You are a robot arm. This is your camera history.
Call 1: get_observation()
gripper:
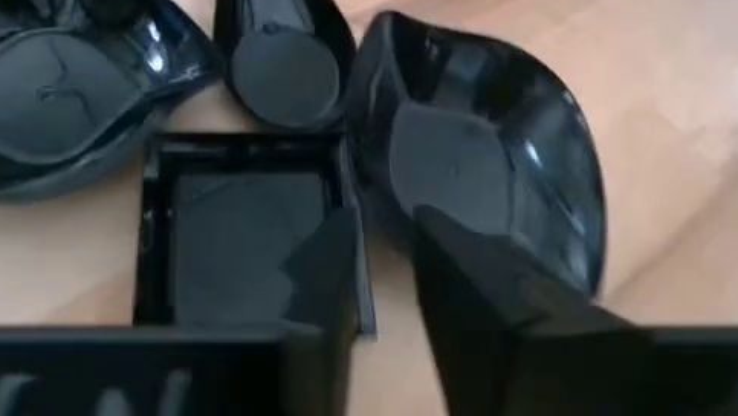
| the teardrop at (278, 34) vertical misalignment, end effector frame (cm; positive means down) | -3.2 |
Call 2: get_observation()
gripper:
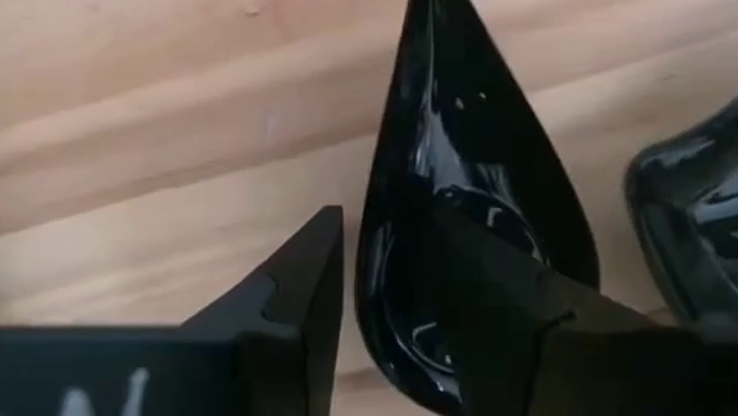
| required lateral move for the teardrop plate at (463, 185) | right |
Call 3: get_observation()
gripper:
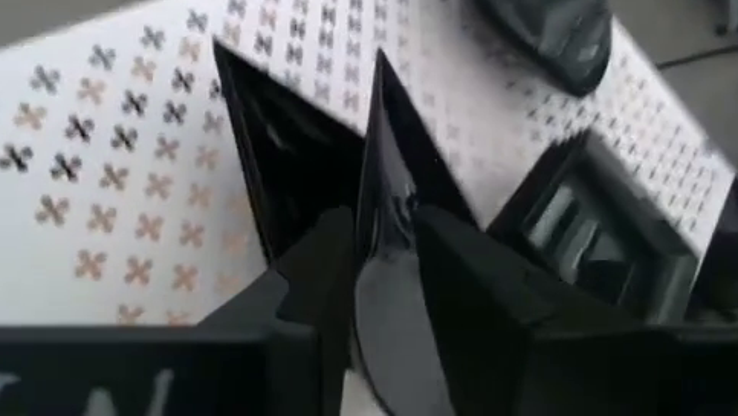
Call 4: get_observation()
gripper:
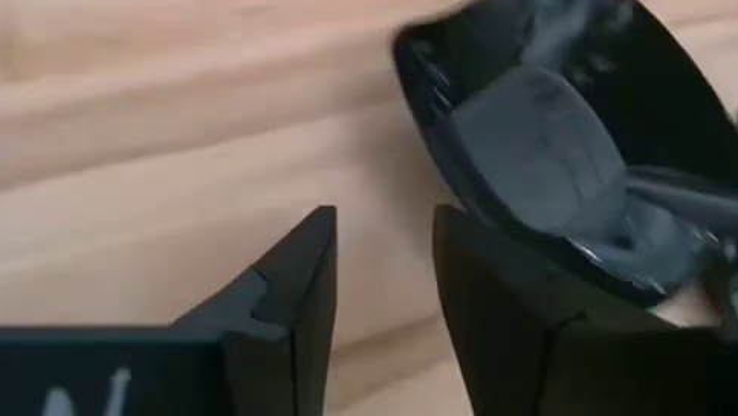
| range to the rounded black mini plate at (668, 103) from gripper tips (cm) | 8.4 |
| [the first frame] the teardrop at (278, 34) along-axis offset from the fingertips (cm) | 8.8 |
